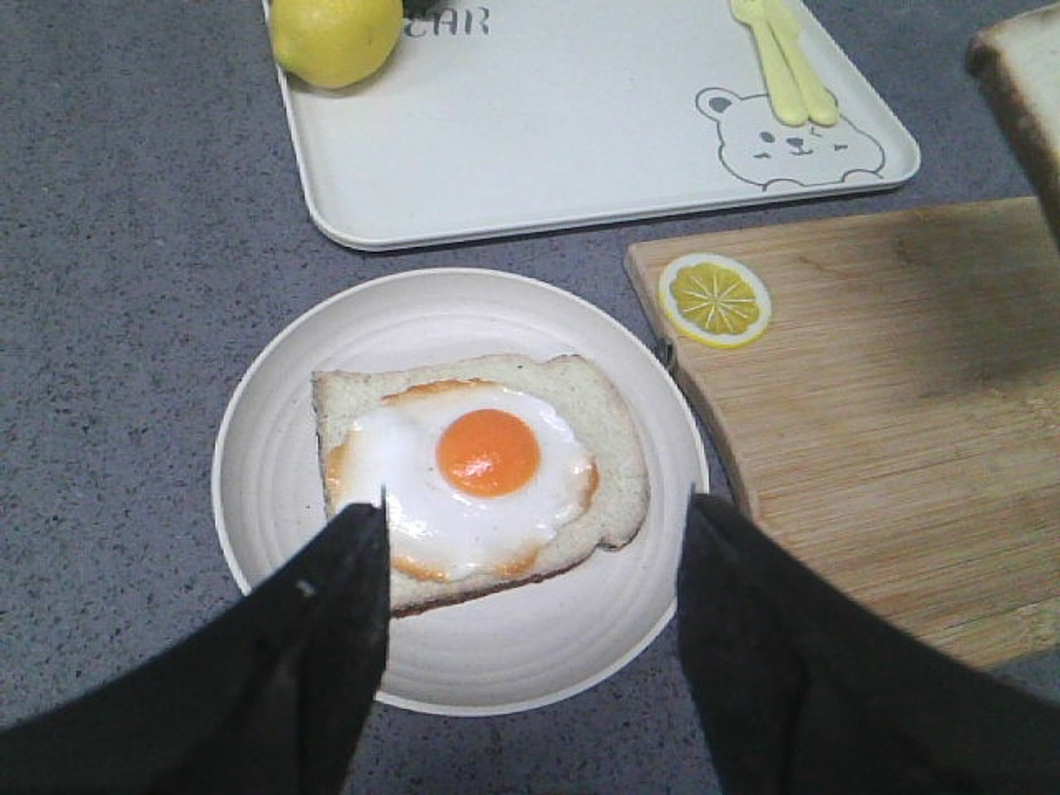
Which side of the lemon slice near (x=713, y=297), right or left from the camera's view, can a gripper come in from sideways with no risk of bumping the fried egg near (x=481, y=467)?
right
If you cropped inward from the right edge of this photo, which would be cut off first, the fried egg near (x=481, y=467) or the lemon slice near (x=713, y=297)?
the lemon slice
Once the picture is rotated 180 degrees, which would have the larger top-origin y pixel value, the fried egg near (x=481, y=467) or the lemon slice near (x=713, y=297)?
the lemon slice
